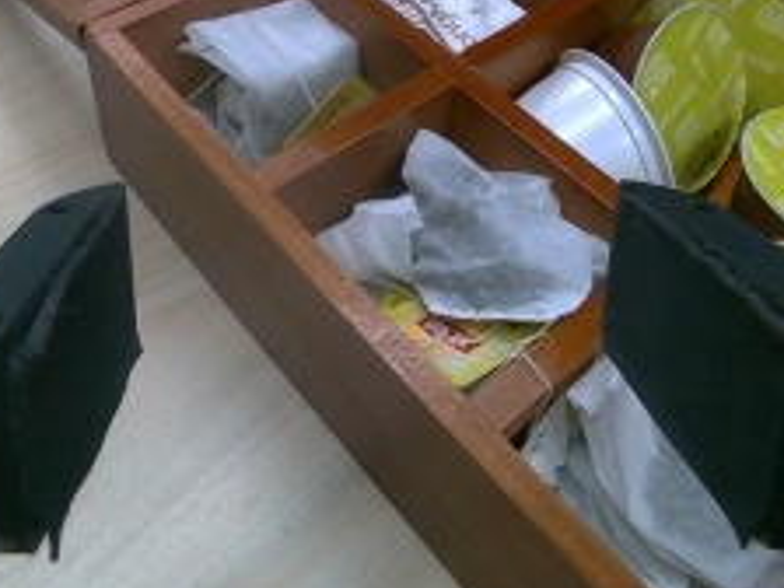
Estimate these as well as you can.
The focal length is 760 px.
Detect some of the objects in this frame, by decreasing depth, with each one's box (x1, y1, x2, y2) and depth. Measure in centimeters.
white tea bag: [315, 196, 420, 284], 16.5 cm
white tea bag: [402, 130, 606, 322], 15.5 cm

